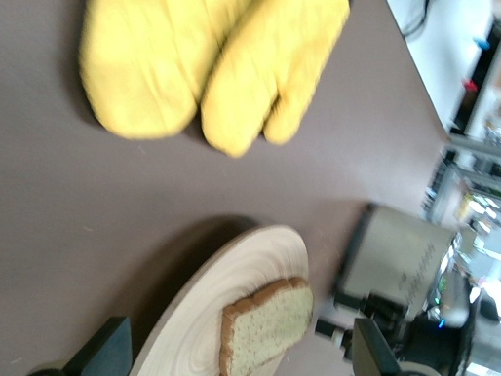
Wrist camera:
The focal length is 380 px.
Laterally, the bread at pixel (267, 321) lies away from the gripper tips by 1.3 centimeters to the right.
The bread at pixel (267, 321) has a depth from the camera of 46.8 centimeters.
